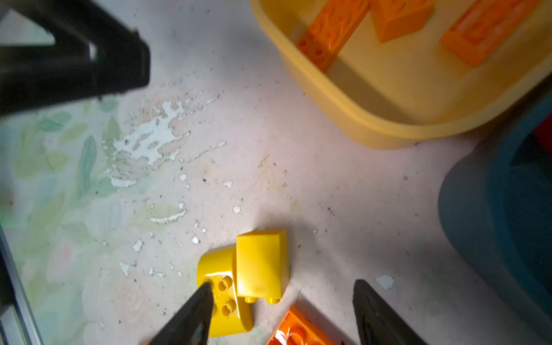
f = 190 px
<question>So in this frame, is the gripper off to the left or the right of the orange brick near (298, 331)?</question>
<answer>Left.</answer>
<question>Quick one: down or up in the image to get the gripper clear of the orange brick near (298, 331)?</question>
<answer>Up.</answer>
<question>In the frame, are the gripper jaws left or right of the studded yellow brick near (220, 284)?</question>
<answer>Right.</answer>
